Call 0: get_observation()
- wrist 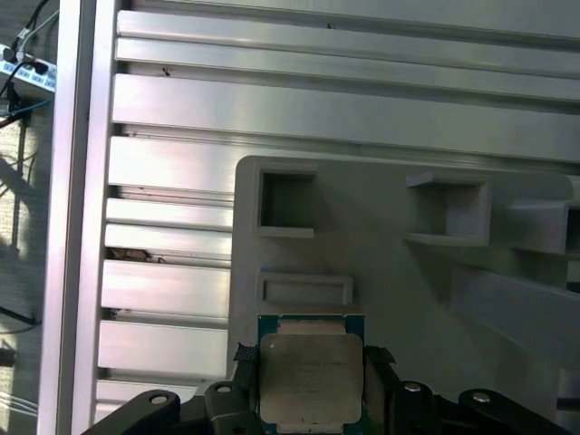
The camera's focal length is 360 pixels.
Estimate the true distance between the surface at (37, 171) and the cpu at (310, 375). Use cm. 117.4 centimetres.
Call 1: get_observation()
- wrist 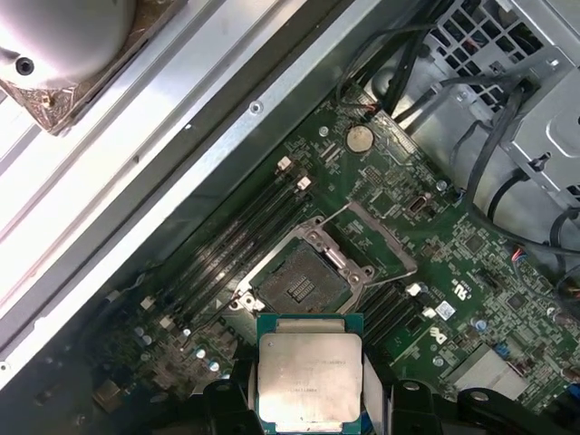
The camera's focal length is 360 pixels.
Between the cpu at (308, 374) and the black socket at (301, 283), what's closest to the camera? The cpu.
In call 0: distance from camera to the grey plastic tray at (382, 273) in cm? 22.7 centimetres.
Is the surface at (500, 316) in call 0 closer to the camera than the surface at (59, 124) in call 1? Yes.
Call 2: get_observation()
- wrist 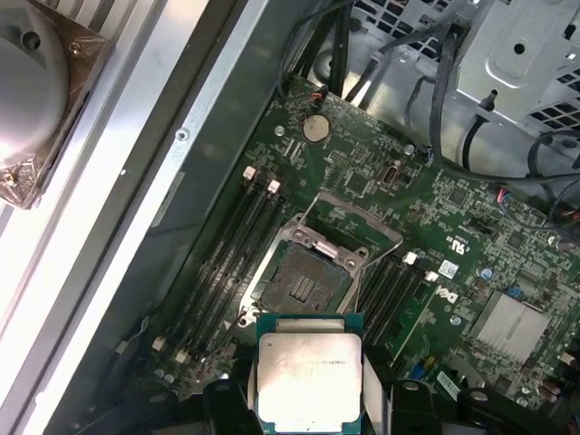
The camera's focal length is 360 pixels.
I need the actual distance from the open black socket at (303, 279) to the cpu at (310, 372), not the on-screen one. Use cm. 13.6 centimetres.
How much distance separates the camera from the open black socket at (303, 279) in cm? 28.4 centimetres.
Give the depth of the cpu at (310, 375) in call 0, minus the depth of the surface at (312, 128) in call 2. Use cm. -12.6 centimetres.
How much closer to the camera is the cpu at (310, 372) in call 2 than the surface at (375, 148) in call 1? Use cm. 13.1 centimetres.
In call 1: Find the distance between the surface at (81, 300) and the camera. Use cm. 13.7 centimetres.
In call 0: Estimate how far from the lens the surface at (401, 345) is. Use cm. 23.0 centimetres.
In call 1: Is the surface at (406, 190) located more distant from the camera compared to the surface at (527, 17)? Yes.
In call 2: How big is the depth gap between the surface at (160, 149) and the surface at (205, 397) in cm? 2.8 centimetres.
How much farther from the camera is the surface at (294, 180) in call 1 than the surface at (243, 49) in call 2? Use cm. 14.7 centimetres.
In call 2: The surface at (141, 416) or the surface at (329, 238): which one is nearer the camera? The surface at (141, 416).
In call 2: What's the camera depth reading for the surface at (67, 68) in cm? 29.0 centimetres.
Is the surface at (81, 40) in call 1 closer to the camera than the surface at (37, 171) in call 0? Yes.
